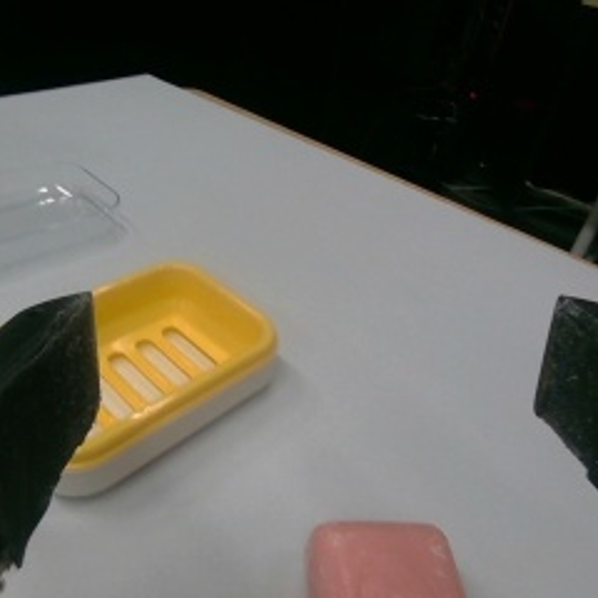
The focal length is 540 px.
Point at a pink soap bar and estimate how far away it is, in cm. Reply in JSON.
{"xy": [374, 559], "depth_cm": 19.3}
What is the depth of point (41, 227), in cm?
40.2
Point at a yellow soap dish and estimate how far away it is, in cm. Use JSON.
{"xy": [188, 342], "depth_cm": 30.5}
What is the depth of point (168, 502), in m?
0.23
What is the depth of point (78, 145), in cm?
52.9
